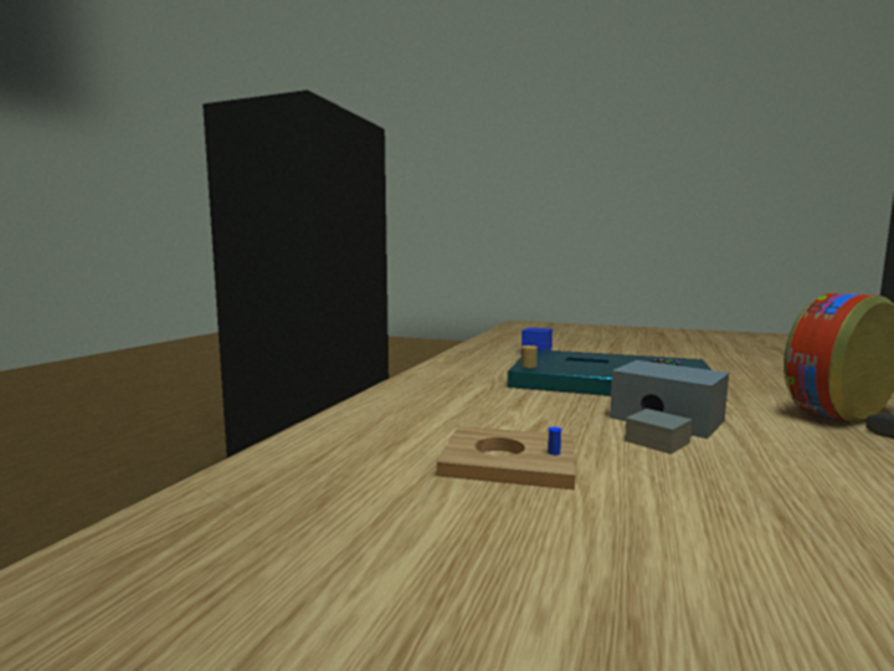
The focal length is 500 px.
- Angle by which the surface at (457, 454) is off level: 0°
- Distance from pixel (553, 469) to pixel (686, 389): 12.2 cm
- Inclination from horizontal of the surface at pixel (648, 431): 89°
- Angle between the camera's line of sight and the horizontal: 9°
